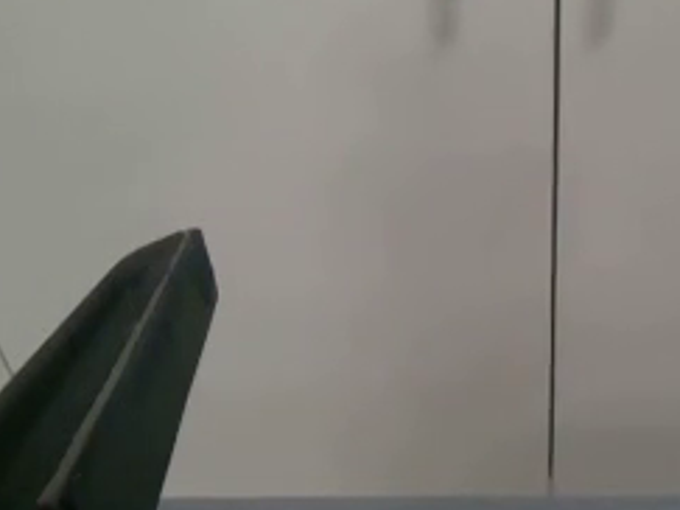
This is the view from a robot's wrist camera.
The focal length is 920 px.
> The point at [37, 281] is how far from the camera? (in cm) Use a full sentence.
The point at [37, 281] is at a depth of 63.9 cm.
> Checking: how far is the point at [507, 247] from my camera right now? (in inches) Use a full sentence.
The distance from the camera to the point at [507, 247] is 22.2 in.
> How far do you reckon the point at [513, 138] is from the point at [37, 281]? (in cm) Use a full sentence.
As the crow flies, the point at [513, 138] to the point at [37, 281] is 33.4 cm.
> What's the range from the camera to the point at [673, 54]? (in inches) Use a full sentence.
The camera sees the point at [673, 54] at a depth of 18.4 in.
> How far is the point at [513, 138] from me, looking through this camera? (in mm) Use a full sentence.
The point at [513, 138] lies at roughly 514 mm from the camera.
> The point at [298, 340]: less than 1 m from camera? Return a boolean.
True
